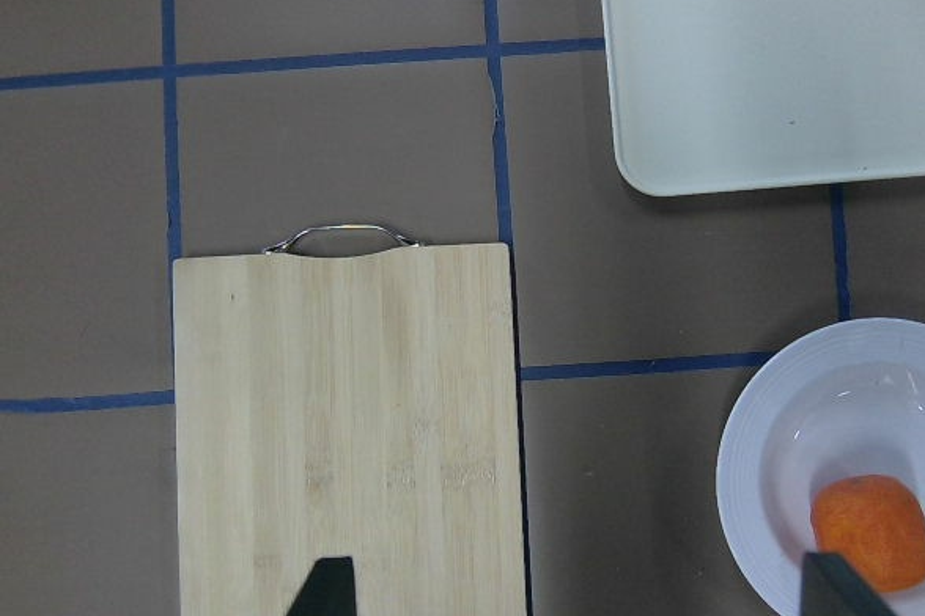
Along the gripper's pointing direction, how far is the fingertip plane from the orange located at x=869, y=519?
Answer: around 30.0 cm
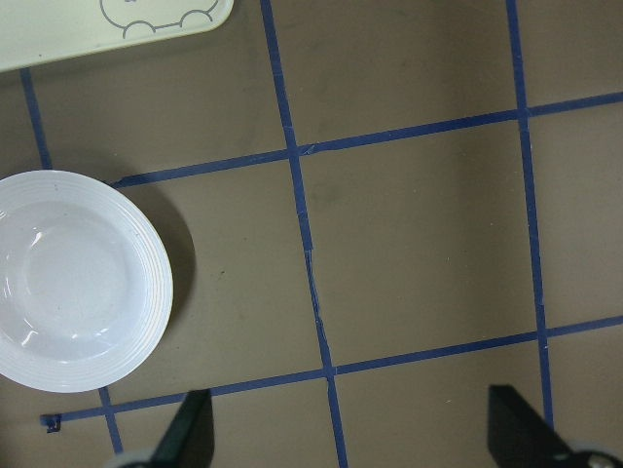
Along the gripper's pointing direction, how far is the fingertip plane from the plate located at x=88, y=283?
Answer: around 31.1 cm
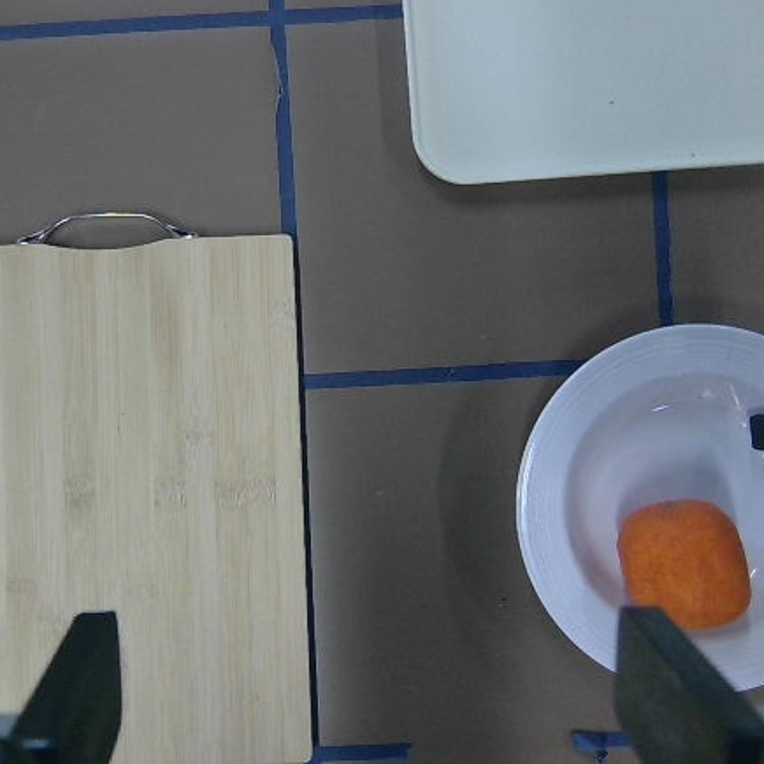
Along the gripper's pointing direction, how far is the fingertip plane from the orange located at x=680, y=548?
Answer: around 30.3 cm
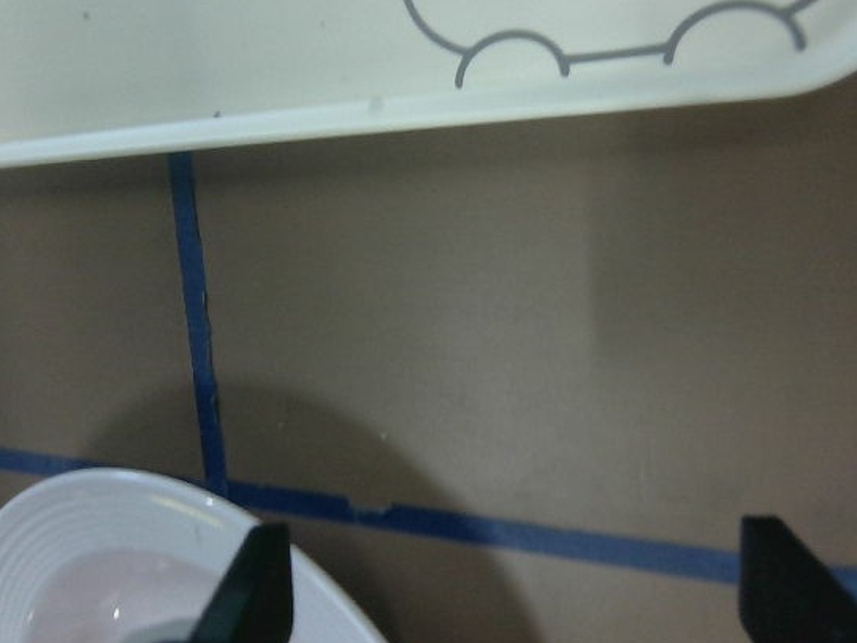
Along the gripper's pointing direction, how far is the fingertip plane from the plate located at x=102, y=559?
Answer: around 9.3 cm
